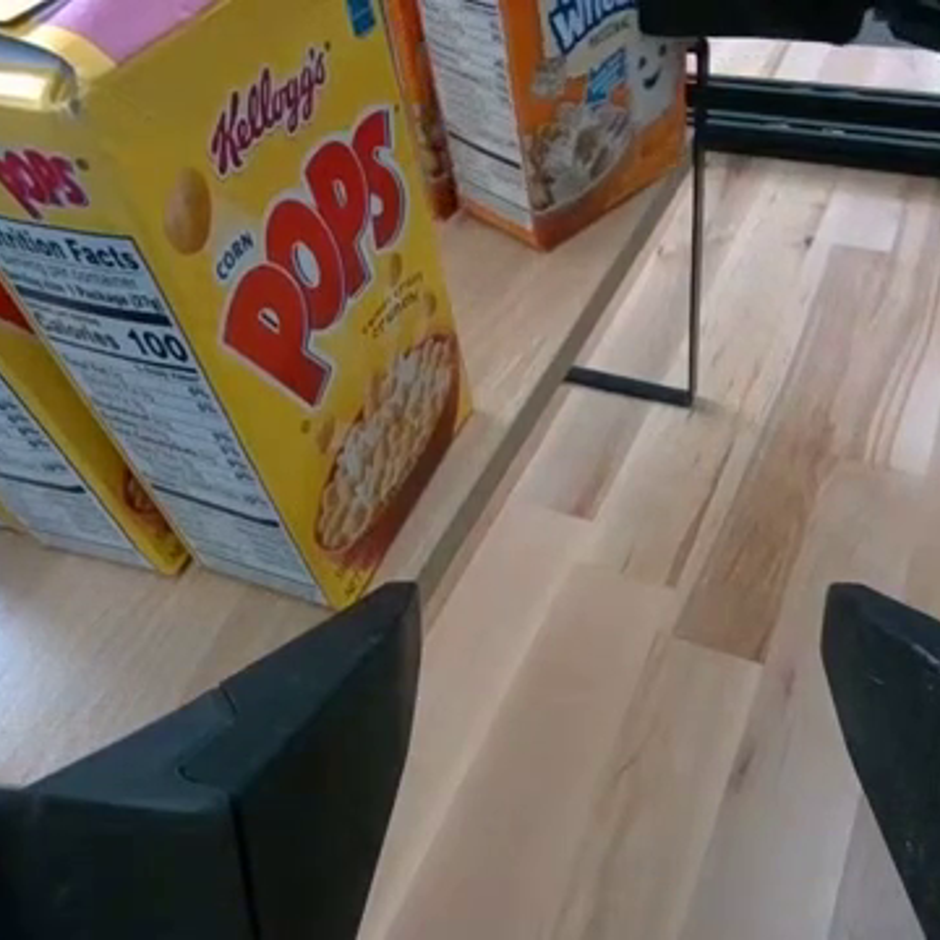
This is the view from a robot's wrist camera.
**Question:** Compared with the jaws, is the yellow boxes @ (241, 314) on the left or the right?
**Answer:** Left

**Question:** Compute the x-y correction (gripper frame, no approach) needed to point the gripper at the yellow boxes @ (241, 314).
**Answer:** Left 2.5 inches; up 1.3 inches

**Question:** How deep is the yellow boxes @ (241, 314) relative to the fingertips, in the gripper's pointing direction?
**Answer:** 1.7 inches

